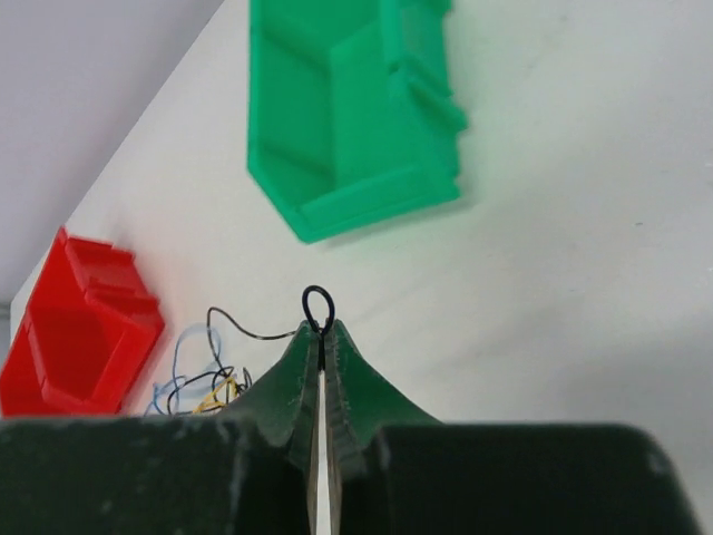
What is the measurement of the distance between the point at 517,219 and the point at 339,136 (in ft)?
0.53

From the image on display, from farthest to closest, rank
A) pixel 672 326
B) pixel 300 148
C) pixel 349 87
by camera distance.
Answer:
pixel 349 87 → pixel 300 148 → pixel 672 326

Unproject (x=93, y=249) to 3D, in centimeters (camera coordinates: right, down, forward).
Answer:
(-28.9, -2.0, 50.8)

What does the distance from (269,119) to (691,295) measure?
0.835 feet

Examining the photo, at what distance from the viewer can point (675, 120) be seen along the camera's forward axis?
234 millimetres

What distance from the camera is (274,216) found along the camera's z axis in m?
0.41

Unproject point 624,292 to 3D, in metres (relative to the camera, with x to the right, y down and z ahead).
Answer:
(0.126, 0.012, 0.234)

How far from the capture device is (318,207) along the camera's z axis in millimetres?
311

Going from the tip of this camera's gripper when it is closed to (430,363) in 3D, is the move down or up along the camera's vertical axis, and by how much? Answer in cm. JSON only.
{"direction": "down", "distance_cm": 3.9}

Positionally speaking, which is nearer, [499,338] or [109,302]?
[499,338]

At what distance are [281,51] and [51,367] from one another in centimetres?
39.7

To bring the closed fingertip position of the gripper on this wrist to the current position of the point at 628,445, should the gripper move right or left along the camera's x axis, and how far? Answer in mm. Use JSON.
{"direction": "right", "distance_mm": 29}

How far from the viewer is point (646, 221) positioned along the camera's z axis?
9.19 inches

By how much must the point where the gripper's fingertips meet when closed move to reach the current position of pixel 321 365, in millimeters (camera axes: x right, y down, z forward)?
(3, 2, -43)

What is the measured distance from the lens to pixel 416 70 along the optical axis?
25.2 centimetres

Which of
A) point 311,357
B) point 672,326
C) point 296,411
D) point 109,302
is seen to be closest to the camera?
point 296,411

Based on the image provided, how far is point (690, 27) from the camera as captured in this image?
0.778 feet

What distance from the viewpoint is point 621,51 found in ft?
0.84

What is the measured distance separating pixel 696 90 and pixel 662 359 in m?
0.12

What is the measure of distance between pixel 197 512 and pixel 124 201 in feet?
2.16

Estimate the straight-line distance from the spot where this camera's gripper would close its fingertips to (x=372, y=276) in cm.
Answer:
18.3

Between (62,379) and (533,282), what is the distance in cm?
46.6

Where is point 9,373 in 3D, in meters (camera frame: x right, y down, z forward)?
(-0.433, 0.133, 0.568)

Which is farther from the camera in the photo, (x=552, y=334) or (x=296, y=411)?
(x=552, y=334)

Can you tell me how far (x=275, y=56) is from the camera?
33.7 cm

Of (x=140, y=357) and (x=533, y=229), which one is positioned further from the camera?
(x=140, y=357)

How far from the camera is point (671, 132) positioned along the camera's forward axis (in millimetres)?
234
